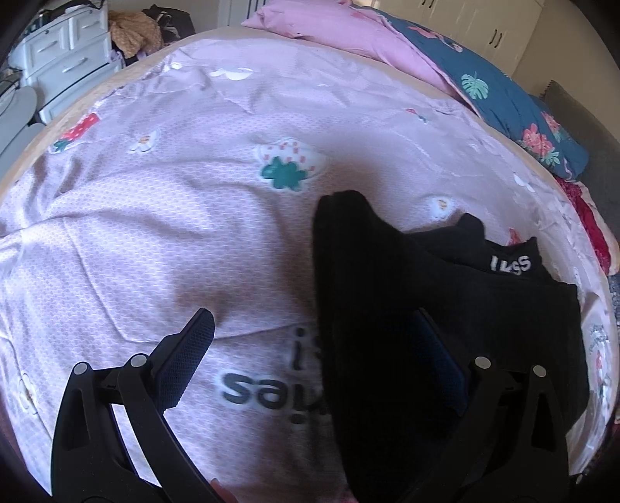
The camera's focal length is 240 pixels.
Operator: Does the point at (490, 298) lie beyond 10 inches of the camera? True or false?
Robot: False.
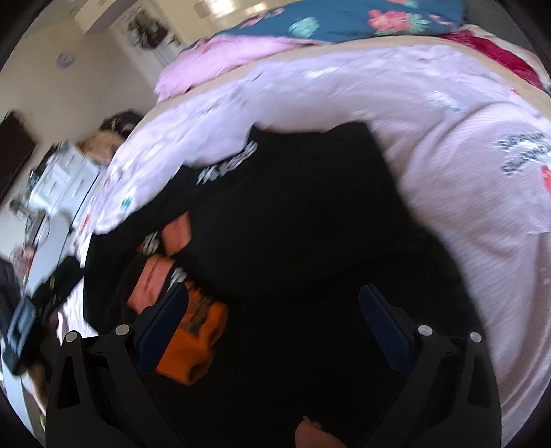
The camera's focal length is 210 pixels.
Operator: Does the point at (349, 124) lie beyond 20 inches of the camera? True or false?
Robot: False.
